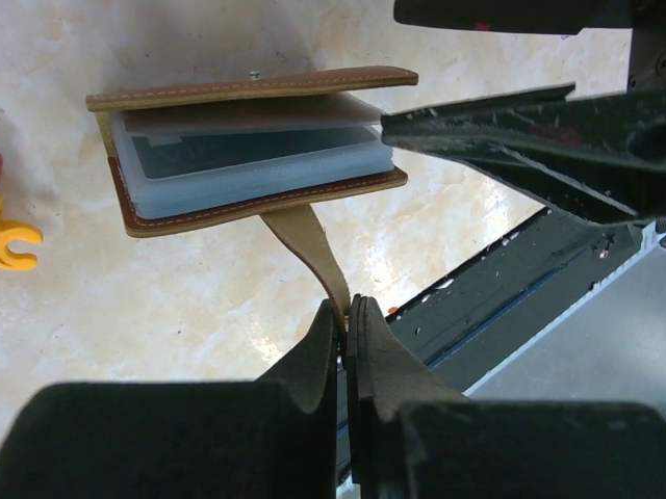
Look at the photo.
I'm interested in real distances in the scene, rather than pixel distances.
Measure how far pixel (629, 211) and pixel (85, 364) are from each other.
Approx. 0.238m
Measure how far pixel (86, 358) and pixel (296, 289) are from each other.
Approx. 0.110m
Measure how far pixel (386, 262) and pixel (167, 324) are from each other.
Approx. 0.134m
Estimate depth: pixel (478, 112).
Approx. 0.116m
